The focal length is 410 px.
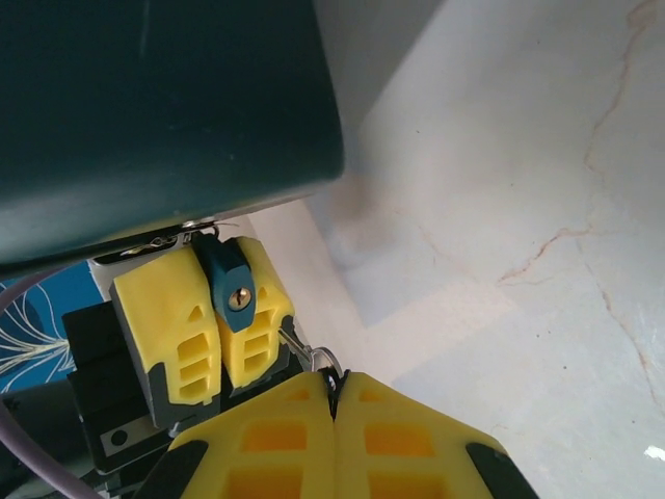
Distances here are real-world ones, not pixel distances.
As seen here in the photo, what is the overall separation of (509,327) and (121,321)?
0.441 feet

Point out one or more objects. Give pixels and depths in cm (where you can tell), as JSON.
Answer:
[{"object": "small wire ring", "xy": [324, 361]}, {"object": "padlock", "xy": [225, 277], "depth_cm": 12.3}, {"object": "key", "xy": [294, 344]}]

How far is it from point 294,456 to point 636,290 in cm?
8.4

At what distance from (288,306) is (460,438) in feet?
0.310

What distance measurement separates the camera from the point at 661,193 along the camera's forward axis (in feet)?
0.254

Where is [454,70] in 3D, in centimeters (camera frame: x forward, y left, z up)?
(11.3, -3.4, 5.0)

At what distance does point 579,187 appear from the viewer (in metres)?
0.093

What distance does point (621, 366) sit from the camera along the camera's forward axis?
105 mm

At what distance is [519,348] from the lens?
0.144 meters

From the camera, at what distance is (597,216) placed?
92 mm

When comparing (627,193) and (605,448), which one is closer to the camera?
(627,193)

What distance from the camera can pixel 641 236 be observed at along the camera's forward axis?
8.5cm

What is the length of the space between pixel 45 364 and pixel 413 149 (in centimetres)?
80.9

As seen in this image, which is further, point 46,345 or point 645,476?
point 46,345

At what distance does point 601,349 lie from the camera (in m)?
0.109

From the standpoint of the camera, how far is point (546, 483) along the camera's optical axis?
6.65 inches

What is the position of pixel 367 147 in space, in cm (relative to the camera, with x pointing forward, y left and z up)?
(18.3, -1.6, 4.6)

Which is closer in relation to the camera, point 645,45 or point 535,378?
point 645,45
